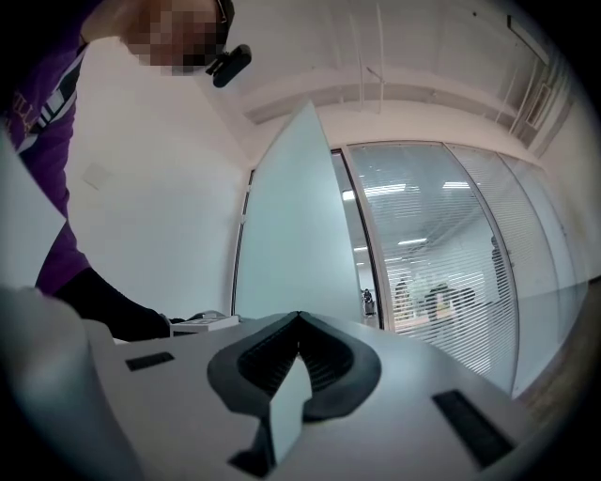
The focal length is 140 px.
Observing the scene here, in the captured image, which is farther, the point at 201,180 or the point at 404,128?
the point at 404,128

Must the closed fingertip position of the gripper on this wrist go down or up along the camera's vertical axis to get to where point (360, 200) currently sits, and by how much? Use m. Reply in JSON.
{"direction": "up", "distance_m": 0.330}

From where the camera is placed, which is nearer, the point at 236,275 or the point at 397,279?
the point at 397,279

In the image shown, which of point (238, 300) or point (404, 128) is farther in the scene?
point (404, 128)

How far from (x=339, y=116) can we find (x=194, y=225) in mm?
1895

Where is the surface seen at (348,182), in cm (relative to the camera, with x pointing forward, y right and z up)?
(99.0, 36.9, 44.2)

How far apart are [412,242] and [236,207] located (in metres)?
1.301

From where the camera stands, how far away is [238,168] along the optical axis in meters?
1.197

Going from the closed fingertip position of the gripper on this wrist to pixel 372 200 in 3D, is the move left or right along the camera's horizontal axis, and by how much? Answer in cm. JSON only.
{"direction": "right", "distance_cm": 50.2}

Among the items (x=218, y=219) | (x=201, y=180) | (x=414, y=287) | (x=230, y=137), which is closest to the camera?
(x=414, y=287)

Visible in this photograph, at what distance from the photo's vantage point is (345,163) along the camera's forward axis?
3.486 feet

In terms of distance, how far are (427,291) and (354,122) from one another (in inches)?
67.85

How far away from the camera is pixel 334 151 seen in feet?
3.804

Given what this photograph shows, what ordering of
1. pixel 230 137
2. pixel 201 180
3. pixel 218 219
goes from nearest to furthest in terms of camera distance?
pixel 201 180, pixel 218 219, pixel 230 137

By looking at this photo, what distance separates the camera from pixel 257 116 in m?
1.690

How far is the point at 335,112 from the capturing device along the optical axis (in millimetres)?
1421

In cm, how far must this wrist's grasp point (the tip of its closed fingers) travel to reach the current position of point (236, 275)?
95.7

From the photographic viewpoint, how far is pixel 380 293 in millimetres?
663

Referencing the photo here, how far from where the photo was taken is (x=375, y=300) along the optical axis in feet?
2.223

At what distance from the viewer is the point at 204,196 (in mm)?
801

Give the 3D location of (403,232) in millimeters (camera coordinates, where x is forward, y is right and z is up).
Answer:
(757, 635, 55)

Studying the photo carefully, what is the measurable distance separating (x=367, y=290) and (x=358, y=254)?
21.4 centimetres

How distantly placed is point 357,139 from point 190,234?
155.2cm

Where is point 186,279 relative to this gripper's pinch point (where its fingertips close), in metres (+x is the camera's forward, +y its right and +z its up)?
(0.510, -0.590, -0.147)

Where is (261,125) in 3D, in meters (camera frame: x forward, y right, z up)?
(1.794, -0.592, 1.796)

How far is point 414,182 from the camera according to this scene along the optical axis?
0.840m

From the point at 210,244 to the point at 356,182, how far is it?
1.094m
